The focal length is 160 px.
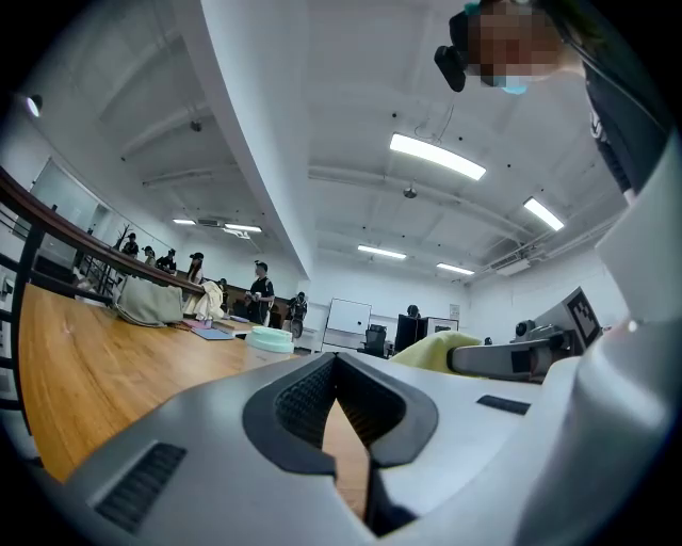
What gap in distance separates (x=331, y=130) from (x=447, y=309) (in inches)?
236.73

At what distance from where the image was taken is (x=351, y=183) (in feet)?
8.863

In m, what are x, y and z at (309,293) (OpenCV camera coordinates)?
(-0.887, 0.609, 4.815)

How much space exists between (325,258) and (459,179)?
4.078m

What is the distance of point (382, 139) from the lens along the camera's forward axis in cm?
198.0

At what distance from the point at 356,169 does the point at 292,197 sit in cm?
127.5

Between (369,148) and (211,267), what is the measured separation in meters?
5.687

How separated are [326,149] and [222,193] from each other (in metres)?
2.959

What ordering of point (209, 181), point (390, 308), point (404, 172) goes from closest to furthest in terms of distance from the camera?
point (404, 172), point (209, 181), point (390, 308)

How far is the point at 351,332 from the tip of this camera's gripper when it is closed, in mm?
4716

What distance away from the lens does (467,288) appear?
205.93 inches

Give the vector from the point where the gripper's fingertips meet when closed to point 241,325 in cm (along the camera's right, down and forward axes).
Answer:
(-104.5, 50.2, 141.3)

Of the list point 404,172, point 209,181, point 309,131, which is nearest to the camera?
point 309,131

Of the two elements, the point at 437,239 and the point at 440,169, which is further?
the point at 437,239

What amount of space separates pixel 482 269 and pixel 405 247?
2640 millimetres

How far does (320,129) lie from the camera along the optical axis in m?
1.968

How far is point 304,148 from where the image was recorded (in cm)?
215.6

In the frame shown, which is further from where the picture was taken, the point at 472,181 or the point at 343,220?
the point at 343,220

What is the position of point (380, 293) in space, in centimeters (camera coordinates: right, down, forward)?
(133.4, 63.6, 498.3)

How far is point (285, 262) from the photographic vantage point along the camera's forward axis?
16.392 ft

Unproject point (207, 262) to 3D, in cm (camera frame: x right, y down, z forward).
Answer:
(-454.0, -37.8, 466.2)

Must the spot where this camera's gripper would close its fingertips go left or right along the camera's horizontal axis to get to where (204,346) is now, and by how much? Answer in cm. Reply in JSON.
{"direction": "left", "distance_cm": 56.8}

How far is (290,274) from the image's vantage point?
16.123 feet

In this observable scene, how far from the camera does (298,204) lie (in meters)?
2.656

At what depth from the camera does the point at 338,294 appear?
16.021 feet

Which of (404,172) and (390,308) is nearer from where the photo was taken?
(404,172)

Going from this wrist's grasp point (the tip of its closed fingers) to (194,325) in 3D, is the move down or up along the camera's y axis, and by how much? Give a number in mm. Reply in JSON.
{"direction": "down", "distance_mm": 238}
